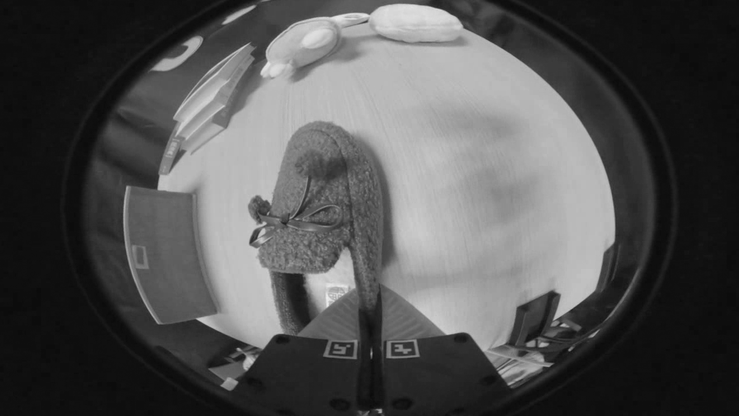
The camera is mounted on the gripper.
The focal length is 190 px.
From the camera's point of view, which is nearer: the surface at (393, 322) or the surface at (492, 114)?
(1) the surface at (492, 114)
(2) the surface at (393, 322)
2
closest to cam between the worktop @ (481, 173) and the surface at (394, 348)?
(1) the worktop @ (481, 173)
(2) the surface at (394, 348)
2
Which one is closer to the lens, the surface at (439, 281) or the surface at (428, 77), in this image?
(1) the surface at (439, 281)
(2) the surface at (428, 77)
1
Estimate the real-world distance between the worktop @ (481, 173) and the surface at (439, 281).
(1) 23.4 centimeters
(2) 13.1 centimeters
2
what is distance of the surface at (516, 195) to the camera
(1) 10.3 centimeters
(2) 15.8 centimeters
2
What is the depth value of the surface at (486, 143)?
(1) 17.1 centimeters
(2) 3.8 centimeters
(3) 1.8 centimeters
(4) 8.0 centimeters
1
